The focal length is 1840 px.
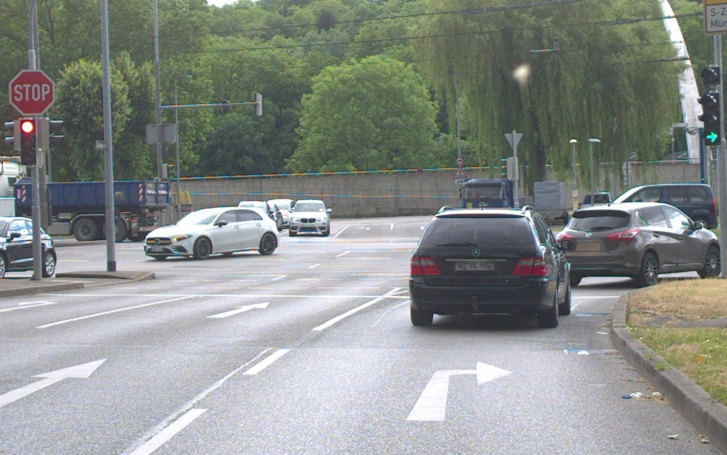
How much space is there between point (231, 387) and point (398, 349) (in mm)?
4460

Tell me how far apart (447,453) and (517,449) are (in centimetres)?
61

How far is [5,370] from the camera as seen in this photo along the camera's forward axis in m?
16.2

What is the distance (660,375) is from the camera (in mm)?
15205

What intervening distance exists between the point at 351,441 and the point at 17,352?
24.7 feet

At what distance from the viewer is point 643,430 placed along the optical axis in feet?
39.1

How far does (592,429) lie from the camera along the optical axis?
11967 mm

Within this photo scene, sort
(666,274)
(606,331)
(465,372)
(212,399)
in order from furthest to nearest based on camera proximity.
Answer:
(666,274) → (606,331) → (465,372) → (212,399)

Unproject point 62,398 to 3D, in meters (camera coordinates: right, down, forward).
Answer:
(-2.26, 1.28, 13.80)

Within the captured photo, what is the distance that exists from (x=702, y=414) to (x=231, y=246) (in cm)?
3976

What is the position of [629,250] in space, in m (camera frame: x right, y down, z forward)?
(4.74, 0.40, 32.79)

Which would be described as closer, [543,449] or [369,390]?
[543,449]

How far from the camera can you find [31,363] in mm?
16799

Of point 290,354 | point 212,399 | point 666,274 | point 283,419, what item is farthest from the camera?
point 666,274

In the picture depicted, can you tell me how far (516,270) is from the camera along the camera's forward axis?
2135cm

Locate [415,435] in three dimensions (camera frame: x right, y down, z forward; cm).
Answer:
(33, 130, 1164)

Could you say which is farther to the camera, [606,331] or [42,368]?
[606,331]

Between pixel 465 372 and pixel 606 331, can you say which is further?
pixel 606 331

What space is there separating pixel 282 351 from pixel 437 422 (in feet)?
21.0

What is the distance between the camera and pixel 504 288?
21.6 meters

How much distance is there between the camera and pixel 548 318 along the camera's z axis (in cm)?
2439

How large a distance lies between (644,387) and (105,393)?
432 cm

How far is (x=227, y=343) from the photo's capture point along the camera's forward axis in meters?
19.6
